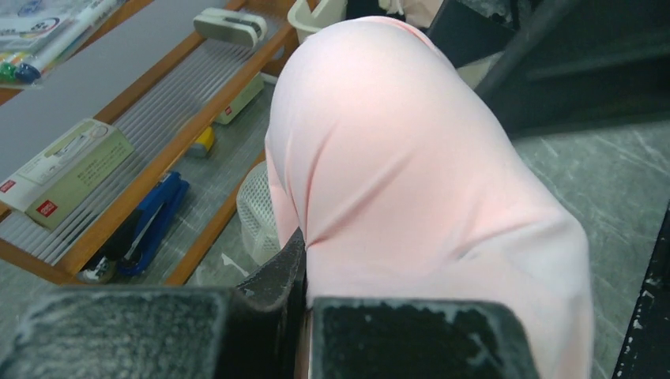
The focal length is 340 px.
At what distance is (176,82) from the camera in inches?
17.57

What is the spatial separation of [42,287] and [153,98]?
30.0 centimetres

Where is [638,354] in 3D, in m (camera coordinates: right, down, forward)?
(0.307, 0.165, 0.341)

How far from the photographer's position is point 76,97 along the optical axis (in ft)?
1.610

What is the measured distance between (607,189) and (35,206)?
0.656m

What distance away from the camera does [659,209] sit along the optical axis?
433mm

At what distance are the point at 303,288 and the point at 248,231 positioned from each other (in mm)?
334

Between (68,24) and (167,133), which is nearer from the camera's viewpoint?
(68,24)

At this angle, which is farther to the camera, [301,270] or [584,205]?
[584,205]

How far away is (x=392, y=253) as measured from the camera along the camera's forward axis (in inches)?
3.60

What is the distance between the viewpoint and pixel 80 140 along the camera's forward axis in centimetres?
33.8

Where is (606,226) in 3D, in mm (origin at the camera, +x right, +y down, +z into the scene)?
(345, 44, 427)

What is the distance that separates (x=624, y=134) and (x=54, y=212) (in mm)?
734

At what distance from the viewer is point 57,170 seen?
0.316m

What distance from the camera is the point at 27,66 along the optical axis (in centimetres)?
20.2

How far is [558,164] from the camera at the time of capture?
49.0cm

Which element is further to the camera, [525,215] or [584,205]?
[584,205]
